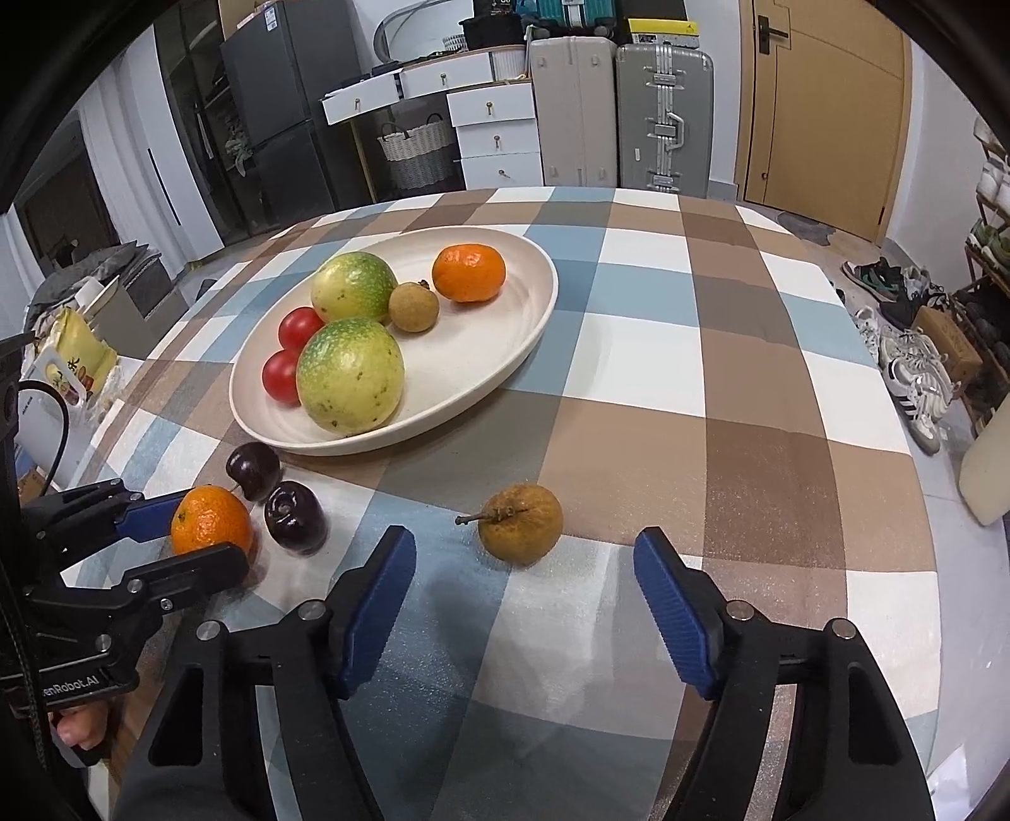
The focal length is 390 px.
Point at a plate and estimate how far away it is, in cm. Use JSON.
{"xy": [475, 346], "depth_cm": 19.7}
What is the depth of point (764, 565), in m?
0.12
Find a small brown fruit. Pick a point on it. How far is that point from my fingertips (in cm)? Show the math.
Where the fingertips would meet: pixel (527, 544), depth ≈ 12.9 cm
Small brown fruit: pixel (521, 523), depth ≈ 11.4 cm
Ahead = object depth − fingertip depth = 11.4 − 12.9 = -1.5 cm
Right of the fingertips ≈ -0.2 cm
Down from the fingertips ≈ -1.1 cm
Straight-line distance = √(ahead² + right² + down²) = √((-1.5)² + (-0.2)² + (-1.1)²) = 1.9 cm
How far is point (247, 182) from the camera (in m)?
1.53
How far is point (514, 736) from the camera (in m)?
0.09
